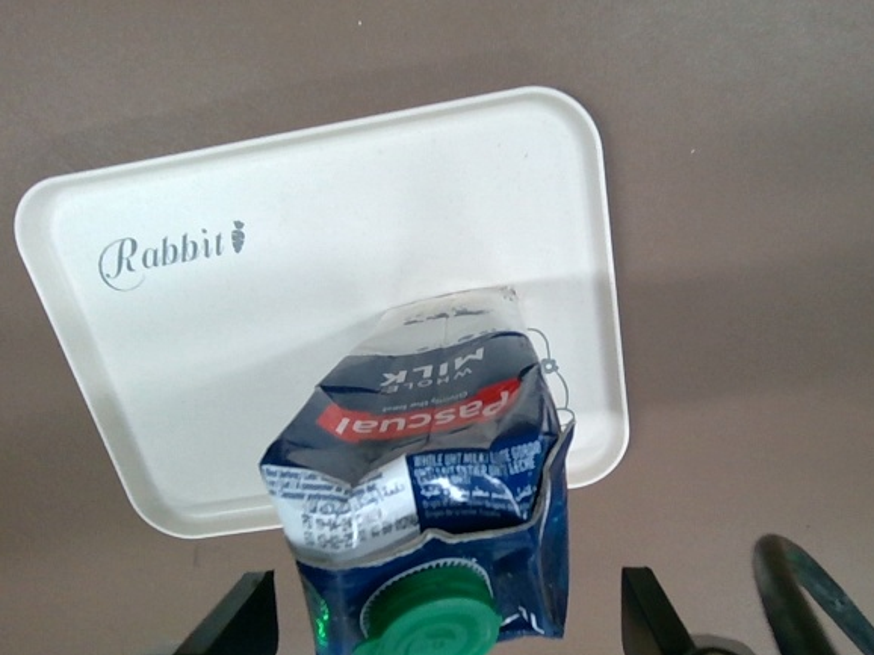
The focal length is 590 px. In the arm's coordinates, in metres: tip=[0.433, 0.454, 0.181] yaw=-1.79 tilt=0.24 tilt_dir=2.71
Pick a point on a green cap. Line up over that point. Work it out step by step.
Green cap: at (427, 637)
Spot straight below the gripper: (449, 578)
Gap right in the image ≈ -0.001 m
Gap up in the image ≈ 0.011 m (measured in the arm's xy plane; from this camera angle, the point appears below the landing spot)
Image right, in the arm's axes = (cos(yaw), sin(yaw)) = (cos(-1.79), sin(-1.79)) = (-0.217, -0.976)
Image up, in the arm's axes = (-sin(yaw), cos(yaw)) = (0.976, -0.217)
Move = gap right × image right + gap up × image up = -0.001 × (-0.217, -0.976) + 0.011 × (0.976, -0.217) = (0.011, -0.001) m
Goal = tip + move = (0.433, 0.454) + (0.011, -0.001) = (0.444, 0.453) m
Length of the move = √(0.011² + (-0.001)²) = 0.011 m
Lined up already (within 0.02 m)? 0.011 < 0.02, so yes
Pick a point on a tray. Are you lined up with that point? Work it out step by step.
Tray: at (227, 301)
Spot straight below the gripper: (449, 578)
Gap right in the image ≈ -0.137 m
Gap up in the image ≈ 0.037 m
Image right, in the arm's axes = (cos(yaw), sin(yaw)) = (cos(-1.79), sin(-1.79)) = (-0.217, -0.976)
Image up, in the arm's axes = (-sin(yaw), cos(yaw)) = (0.976, -0.217)
Move = gap right × image right + gap up × image up = -0.137 × (-0.217, -0.976) + 0.037 × (0.976, -0.217) = (0.066, 0.126) m
Goal = tip + move = (0.433, 0.454) + (0.066, 0.126) = (0.499, 0.580) m
Length of the move = √(0.066² + 0.126²) = 0.142 m
Lined up (within 0.02 m)? 0.142 ≥ 0.02, so no
